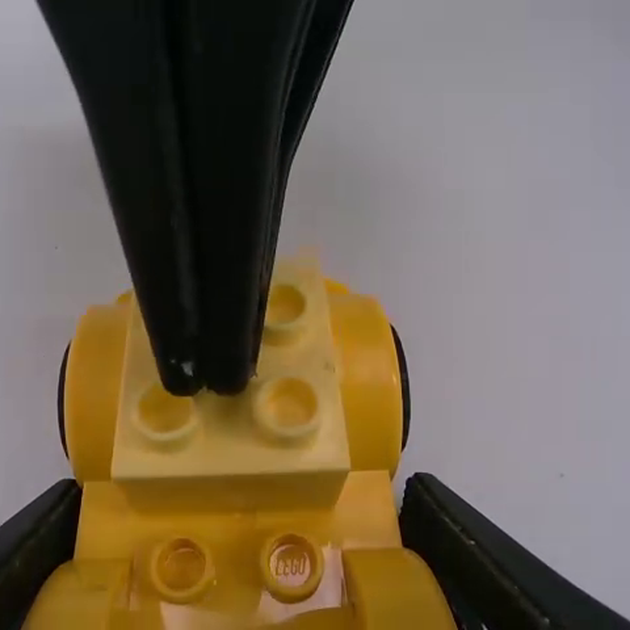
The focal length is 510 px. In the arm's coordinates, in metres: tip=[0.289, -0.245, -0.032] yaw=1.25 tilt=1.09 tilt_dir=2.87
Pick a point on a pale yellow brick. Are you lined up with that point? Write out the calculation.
Pale yellow brick: pixel (234, 440)
Spot straight below the gripper: (247, 505)
Error right in the image ≈ 0.001 m
Error up in the image ≈ 0.000 m
Image right, in the arm's axes = (cos(yaw), sin(yaw)) = (cos(1.25), sin(1.25)) = (0.315, 0.949)
Image up, in the arm's axes = (-sin(yaw), cos(yaw)) = (-0.949, 0.315)
Move = error right × image right + error up × image up = 0.001 × (0.315, 0.949) + 0.000 × (-0.949, 0.315) = (0.000, 0.001) m
Goal = tip + move = (0.289, -0.245) + (0.000, 0.001) = (0.289, -0.244) m
Length of the move = √(0.000² + 0.001²) = 0.001 m
Lined up (within 0.02 m)? 0.001 < 0.02, so yes
